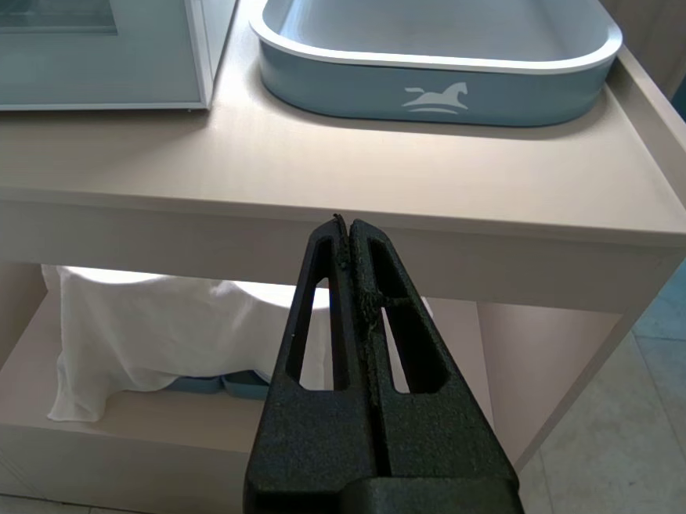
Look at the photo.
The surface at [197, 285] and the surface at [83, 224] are 26 cm apart.
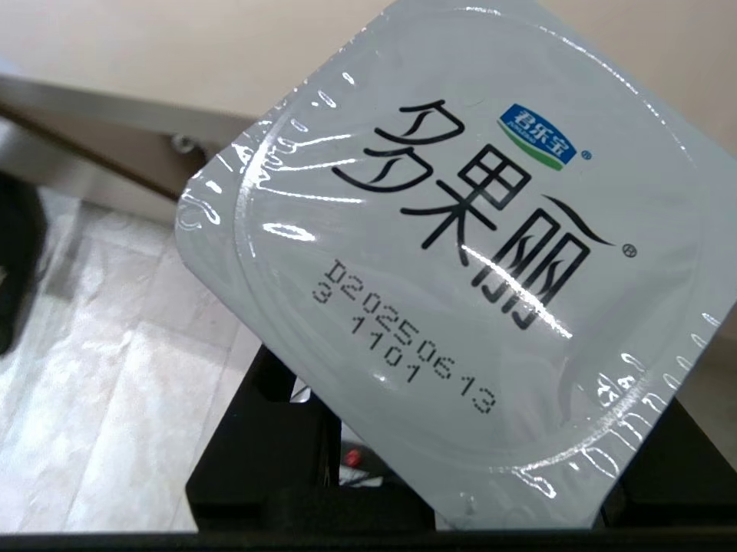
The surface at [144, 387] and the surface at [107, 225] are 52 cm apart.
